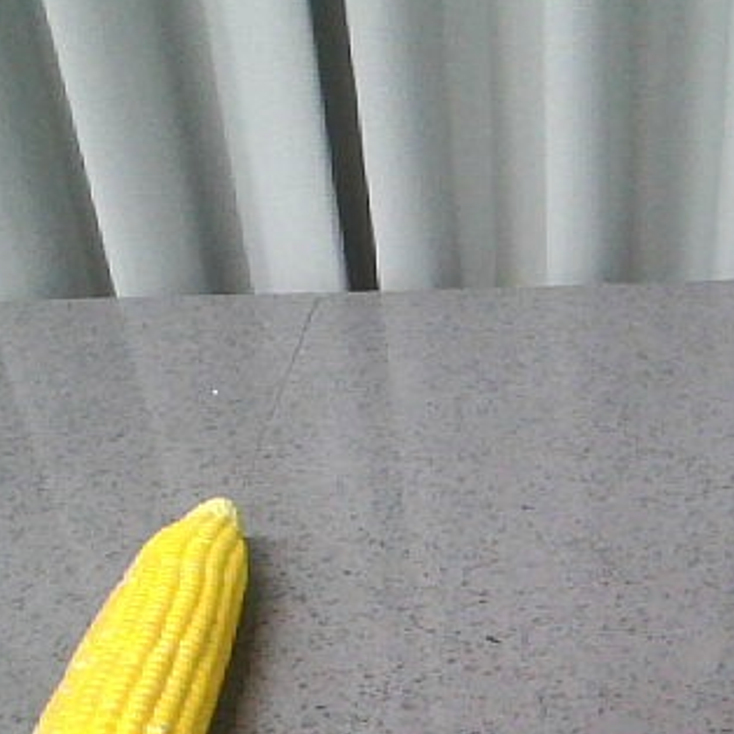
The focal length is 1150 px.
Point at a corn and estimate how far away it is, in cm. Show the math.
Location: (139, 690)
Edges: (79, 646), (215, 697)
Span in pixels = √((215 - 79)² + (697 - 646)²) = 145 px
Real span ≈ 4.8 cm
Distance = focal length × real span / span in pixels = 1150 × 4.8 / 145 = 38.1 cm
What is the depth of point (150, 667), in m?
0.38
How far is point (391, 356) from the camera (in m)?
0.67
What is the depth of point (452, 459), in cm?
56.8
